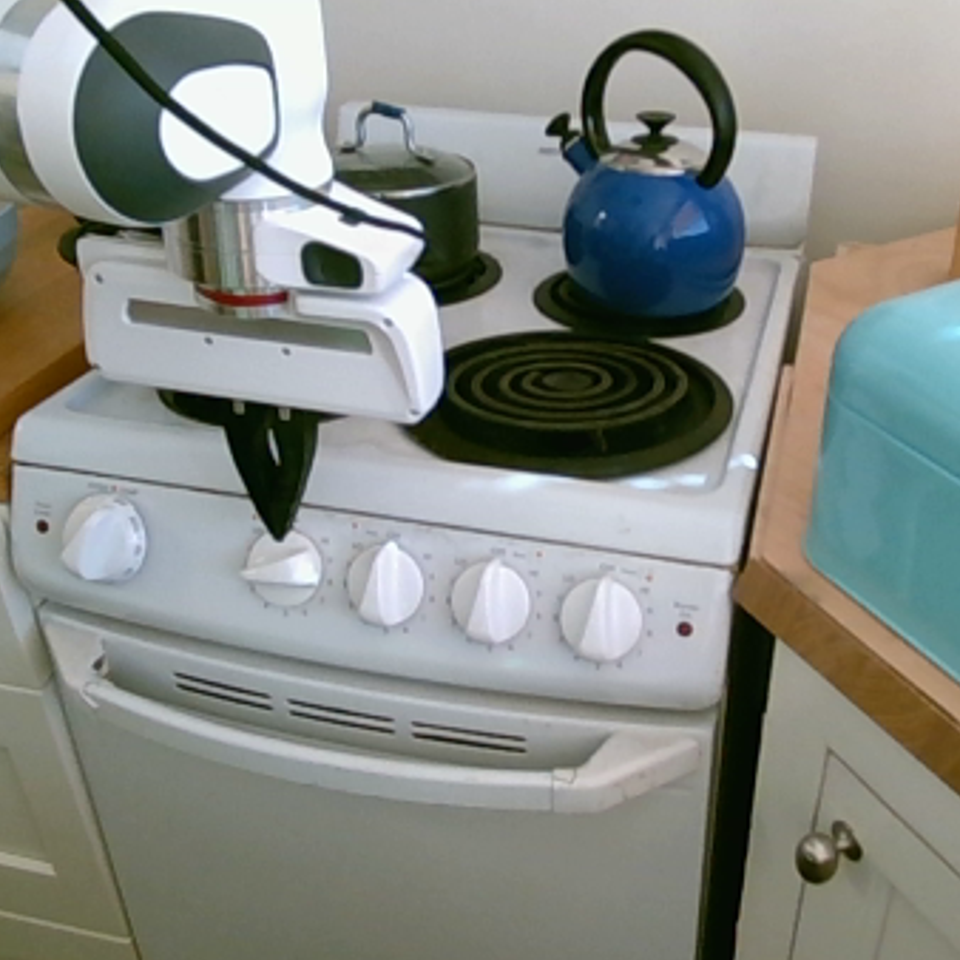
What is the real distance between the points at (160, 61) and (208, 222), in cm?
11.8
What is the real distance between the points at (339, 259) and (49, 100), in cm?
15.4
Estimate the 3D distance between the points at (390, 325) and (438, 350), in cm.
4.0
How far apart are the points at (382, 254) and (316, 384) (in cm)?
9.3
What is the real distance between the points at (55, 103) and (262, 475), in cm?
27.0
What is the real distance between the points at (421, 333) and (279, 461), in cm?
13.0
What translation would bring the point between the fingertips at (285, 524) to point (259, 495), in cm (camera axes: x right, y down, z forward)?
-1.0, -1.8, -2.0
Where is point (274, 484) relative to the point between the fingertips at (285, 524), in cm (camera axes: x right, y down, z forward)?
0.1, -2.5, -2.7
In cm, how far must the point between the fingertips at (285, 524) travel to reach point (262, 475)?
4.2
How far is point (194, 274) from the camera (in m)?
0.560
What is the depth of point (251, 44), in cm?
47.4
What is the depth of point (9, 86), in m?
0.432
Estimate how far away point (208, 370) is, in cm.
61.5
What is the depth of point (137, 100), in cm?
43.0
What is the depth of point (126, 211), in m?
0.456
